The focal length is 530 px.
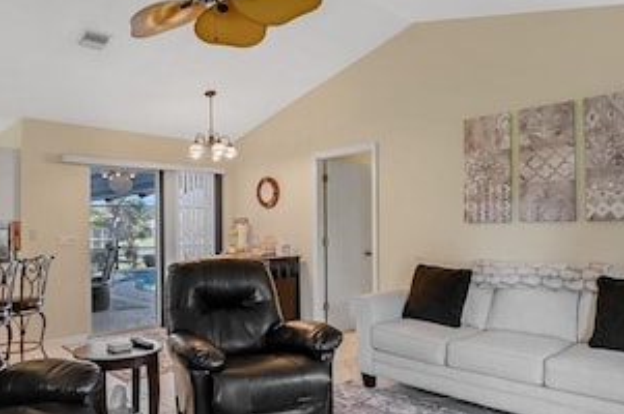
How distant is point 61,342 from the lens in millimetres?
5124

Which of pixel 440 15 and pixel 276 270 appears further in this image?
pixel 276 270

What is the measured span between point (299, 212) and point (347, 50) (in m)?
1.82

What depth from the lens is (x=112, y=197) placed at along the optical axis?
7.00 meters

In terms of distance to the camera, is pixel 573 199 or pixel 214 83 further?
pixel 214 83

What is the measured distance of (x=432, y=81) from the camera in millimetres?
4721

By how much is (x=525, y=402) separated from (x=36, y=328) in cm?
459

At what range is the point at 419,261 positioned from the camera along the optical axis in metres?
4.75

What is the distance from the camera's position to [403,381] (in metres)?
3.70

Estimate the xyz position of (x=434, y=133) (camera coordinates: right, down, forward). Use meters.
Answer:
(1.01, -0.61, 4.71)

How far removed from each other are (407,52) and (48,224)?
385 cm

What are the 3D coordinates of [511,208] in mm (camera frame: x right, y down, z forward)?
(1478, 27, 4188)

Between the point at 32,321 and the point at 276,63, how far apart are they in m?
3.65

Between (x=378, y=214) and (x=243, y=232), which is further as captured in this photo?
(x=243, y=232)

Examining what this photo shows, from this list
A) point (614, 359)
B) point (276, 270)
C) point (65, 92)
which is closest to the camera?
point (614, 359)

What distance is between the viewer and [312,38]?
4717mm

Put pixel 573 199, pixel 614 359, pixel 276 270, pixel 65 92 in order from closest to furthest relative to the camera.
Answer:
1. pixel 614 359
2. pixel 573 199
3. pixel 65 92
4. pixel 276 270

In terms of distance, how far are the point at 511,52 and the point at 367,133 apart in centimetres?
146

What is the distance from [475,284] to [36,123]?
171 inches

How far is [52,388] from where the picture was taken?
2.05 m

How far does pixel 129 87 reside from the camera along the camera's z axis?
4911 millimetres

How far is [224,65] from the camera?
4856 mm

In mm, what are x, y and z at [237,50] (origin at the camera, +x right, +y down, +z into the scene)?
(-684, -1352, 4667)
